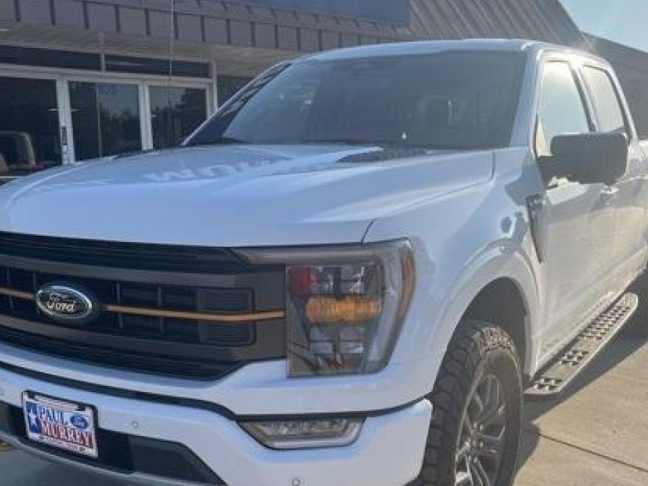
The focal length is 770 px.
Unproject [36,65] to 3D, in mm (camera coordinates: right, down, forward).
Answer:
(-3393, -2093, 9375)

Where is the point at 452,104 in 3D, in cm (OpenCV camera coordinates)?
(60, -64, 362)

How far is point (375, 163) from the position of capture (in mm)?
2765

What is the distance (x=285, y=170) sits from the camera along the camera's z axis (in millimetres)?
2667

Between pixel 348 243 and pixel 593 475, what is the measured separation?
2.03 m

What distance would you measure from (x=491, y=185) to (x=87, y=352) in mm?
1566

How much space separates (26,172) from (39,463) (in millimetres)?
6317

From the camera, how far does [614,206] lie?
4459mm

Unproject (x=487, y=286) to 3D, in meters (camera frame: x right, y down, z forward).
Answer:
(0.61, 0.16, 2.83)

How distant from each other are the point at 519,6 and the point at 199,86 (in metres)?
6.58

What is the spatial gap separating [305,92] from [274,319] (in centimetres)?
212

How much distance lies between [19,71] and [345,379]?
831 cm

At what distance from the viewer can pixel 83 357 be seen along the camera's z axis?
2574 mm

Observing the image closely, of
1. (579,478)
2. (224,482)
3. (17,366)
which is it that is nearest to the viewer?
(224,482)

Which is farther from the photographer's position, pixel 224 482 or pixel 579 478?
pixel 579 478

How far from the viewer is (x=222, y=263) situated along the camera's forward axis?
2.26m

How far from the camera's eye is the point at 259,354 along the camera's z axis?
226 cm

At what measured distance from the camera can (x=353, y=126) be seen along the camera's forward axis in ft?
12.1

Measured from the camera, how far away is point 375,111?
3.75 meters

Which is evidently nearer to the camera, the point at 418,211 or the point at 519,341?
the point at 418,211

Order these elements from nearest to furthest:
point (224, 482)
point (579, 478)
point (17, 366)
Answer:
point (224, 482)
point (17, 366)
point (579, 478)

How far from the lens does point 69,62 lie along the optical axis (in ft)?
31.5

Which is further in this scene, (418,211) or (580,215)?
(580,215)
